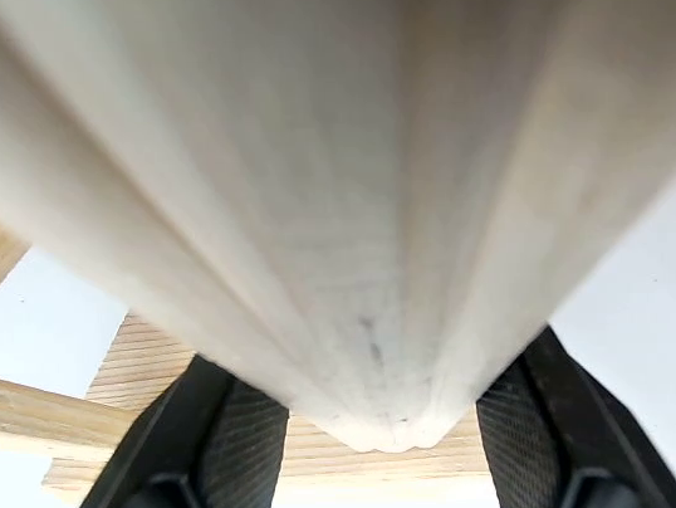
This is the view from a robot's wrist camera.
> How far does the camera sit from the surface at (x=327, y=332), in cm?
5.8 cm
> What distance separates the surface at (x=545, y=25) from the camera, in cm?
4.1 cm
> Please estimate how far the surface at (x=488, y=110) lies from the surface at (x=9, y=14). Answer in cm.
5.8 cm
> How far off is the surface at (x=219, y=371) from whoever took this picture, in cm?
6.3 cm
> What's the length of the vector from the surface at (x=545, y=25) to the surface at (x=327, y=332), in cm?
4.7 cm
